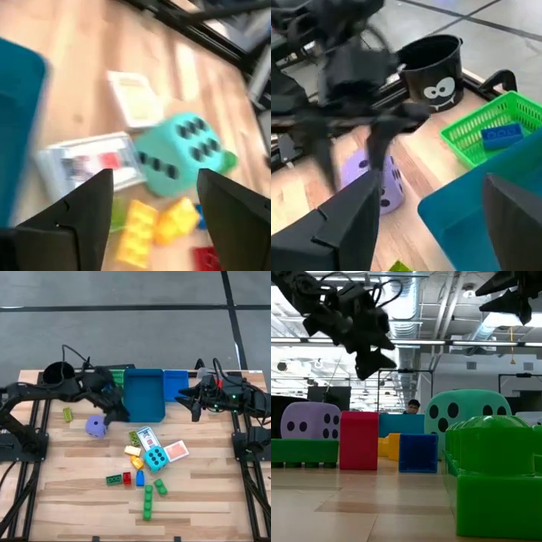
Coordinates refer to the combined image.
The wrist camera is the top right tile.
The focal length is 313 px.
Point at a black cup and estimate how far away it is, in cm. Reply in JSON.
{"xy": [432, 68], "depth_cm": 58.9}
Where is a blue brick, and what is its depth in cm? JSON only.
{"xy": [501, 134], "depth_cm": 49.5}
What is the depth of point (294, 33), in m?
0.345
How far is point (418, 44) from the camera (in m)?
0.676
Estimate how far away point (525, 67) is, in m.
2.265
